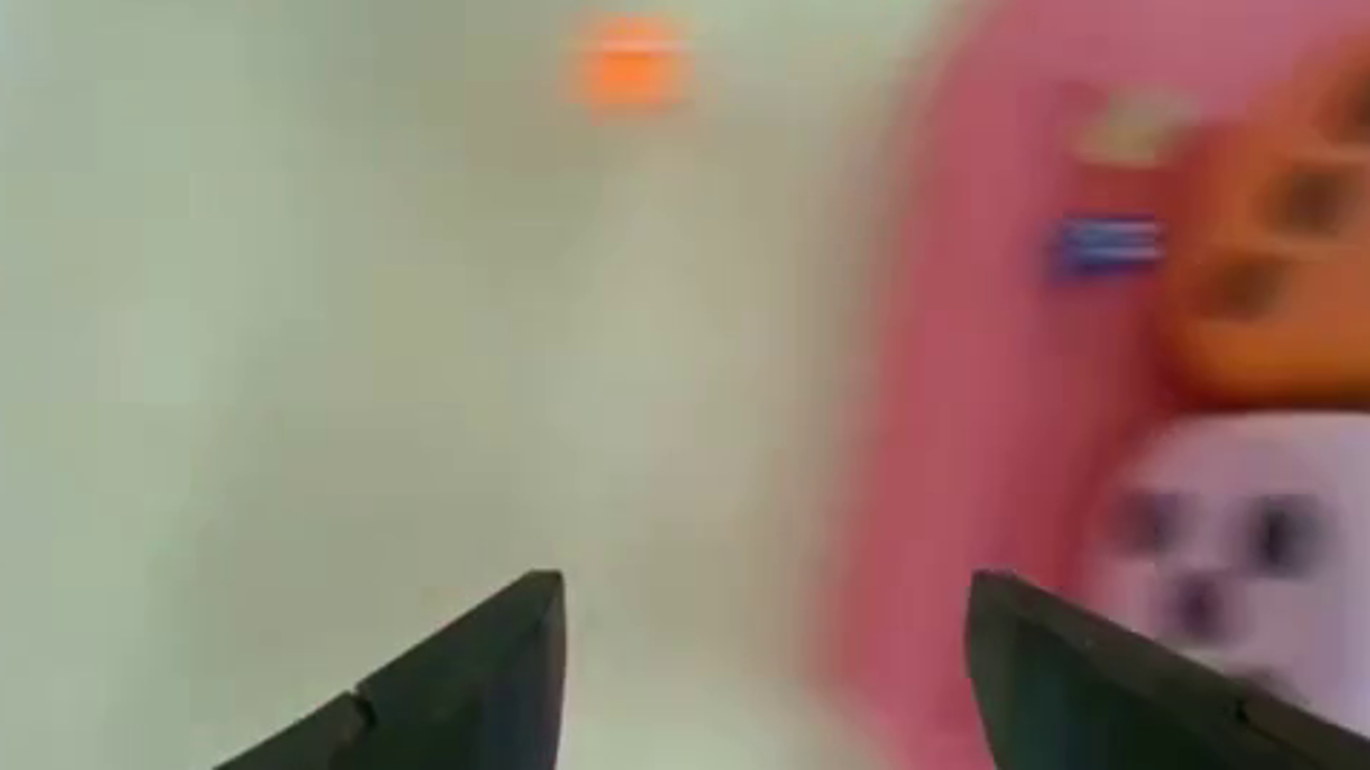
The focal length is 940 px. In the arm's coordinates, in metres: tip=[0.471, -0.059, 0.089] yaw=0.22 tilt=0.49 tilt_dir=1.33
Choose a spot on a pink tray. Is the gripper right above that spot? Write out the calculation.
Pink tray: at (1023, 377)
Going straight down, the gripper lands at: (632, 574)
Error right in the picture ≈ 0.098 m
Error up in the picture ≈ 0.049 m
Picture right, in the arm's axes = (cos(yaw), sin(yaw)) = (cos(0.22), sin(0.22)) = (0.976, 0.218)
Picture up, in the arm's axes = (-sin(yaw), cos(yaw)) = (-0.218, 0.976)
Move = error right * picture right + error up * picture up = 0.098 * (0.976, 0.218) + 0.049 * (-0.218, 0.976) = (0.085, 0.069) m
Goal = tip + move = (0.471, -0.059) + (0.085, 0.069) = (0.556, 0.010) m
Length of the move = sqrt(0.085^2 + 0.069^2) = 0.109 m
Lined up (within 0.02 m)? 0.109 >= 0.02, so no
